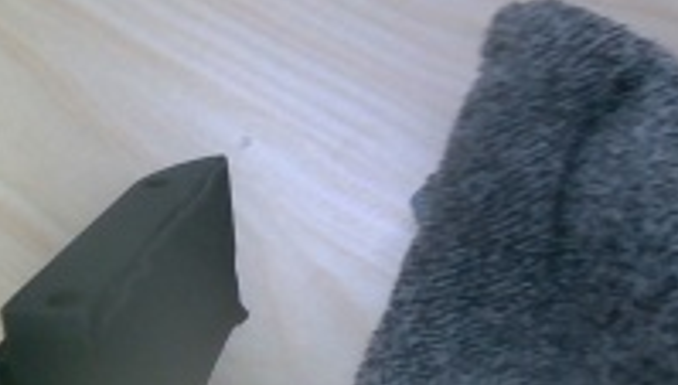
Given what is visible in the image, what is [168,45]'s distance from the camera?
0.814 ft

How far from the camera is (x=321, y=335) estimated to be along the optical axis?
197 millimetres

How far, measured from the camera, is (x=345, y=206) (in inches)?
8.25

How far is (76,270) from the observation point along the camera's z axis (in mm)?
75

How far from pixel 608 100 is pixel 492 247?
0.135 feet

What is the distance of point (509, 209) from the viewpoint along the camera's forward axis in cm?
15.7

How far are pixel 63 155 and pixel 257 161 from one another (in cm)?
6.4

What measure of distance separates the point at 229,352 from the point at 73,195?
73 mm

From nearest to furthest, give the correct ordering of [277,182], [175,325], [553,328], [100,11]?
[175,325] → [553,328] → [277,182] → [100,11]

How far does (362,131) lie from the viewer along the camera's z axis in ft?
0.713

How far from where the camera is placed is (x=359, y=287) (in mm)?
199

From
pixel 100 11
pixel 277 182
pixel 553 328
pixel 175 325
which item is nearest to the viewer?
pixel 175 325

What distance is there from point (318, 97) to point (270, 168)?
2.6cm

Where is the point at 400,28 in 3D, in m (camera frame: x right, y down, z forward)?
(0.019, -0.051, 0.227)

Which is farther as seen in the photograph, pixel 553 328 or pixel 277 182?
pixel 277 182

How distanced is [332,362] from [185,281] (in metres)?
0.113

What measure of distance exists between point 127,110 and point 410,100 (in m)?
0.090

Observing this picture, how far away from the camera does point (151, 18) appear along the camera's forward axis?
25.4cm

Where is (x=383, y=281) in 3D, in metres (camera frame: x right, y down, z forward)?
(0.012, 0.023, 0.199)

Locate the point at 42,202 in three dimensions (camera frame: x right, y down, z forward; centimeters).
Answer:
(-8.8, 0.3, 23.6)

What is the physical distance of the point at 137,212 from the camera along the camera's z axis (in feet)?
0.283

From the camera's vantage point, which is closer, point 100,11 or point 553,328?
point 553,328
